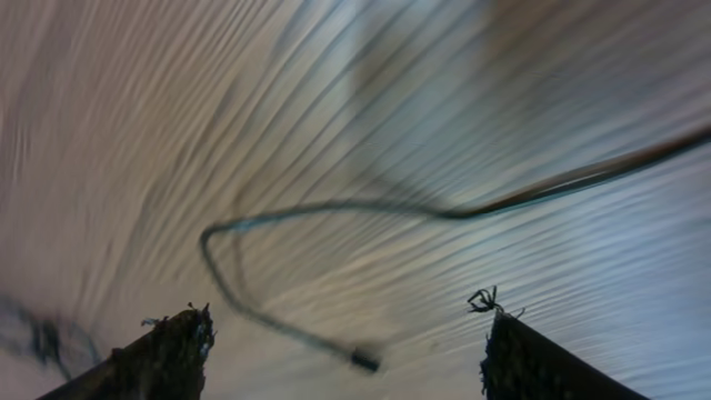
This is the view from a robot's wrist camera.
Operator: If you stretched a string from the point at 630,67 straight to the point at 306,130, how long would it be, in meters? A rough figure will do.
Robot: Around 0.14m.
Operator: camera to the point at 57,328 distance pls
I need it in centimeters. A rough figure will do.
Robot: Around 42cm.
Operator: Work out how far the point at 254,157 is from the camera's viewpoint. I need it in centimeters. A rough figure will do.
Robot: Around 21cm.
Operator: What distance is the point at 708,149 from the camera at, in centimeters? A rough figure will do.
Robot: Around 15cm.
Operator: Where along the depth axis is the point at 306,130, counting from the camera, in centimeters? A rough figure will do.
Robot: Around 19cm.
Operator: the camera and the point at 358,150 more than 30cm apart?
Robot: No.
